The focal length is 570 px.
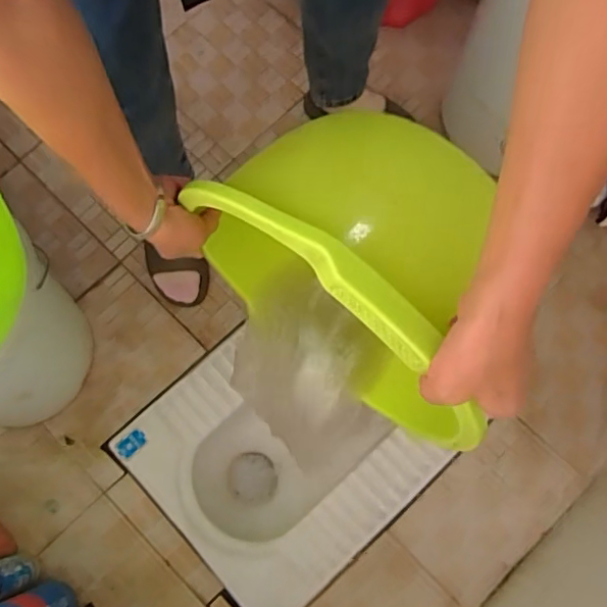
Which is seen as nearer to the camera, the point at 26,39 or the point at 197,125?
the point at 26,39

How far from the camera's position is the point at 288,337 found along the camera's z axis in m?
0.78

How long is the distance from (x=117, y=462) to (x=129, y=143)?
0.61m

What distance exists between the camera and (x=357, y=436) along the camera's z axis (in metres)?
1.00

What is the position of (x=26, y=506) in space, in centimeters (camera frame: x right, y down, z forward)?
(-45.2, 33.0, 86.1)

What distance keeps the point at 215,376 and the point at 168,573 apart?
34.4 cm

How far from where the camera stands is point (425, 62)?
1.23 m

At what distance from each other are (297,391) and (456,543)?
0.41 meters

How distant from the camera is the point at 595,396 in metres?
1.00

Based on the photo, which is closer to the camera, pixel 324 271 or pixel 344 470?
pixel 324 271

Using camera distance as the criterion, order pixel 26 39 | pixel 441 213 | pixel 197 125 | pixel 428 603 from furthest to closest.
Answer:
pixel 197 125
pixel 428 603
pixel 441 213
pixel 26 39

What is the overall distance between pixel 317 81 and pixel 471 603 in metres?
0.90

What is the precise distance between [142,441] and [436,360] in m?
0.68

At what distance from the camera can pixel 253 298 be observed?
77.7 cm

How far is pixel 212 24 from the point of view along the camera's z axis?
122.2cm

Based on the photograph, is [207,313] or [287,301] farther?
[207,313]

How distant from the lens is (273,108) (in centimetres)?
119.8

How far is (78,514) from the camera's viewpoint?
0.90 meters

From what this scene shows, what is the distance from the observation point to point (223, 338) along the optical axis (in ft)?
3.35

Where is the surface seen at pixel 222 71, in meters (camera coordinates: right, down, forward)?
(-0.171, -0.476, 1.212)

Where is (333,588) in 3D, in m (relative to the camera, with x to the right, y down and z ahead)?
(0.048, 0.461, 0.890)

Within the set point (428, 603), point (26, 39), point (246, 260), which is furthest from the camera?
point (428, 603)

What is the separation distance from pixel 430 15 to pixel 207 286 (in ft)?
2.36
